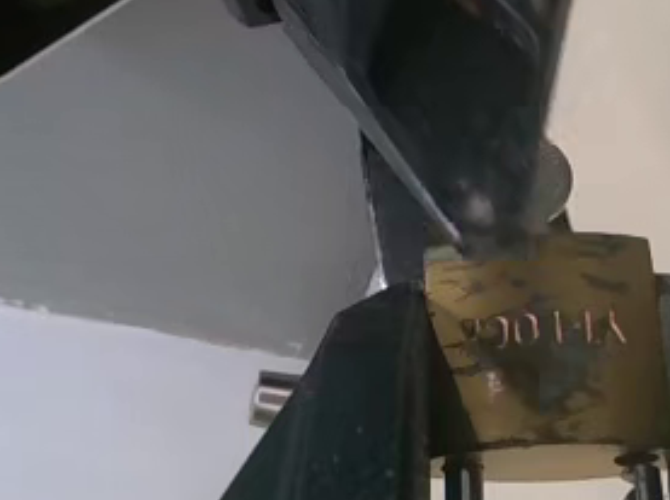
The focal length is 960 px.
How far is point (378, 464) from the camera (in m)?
0.067
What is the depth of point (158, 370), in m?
0.800
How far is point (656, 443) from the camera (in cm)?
8.8
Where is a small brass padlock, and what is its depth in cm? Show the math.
Position in the image: (550, 329)
Endpoints: (447, 489), (660, 482)
Size in pixels = √((660 − 447)² + (489 − 482)²) = 213 px
Actual size ≈ 2.1 cm
Distance = focal length × actual size / size in pixels = 960 × 2.1 / 213 = 9.5 cm
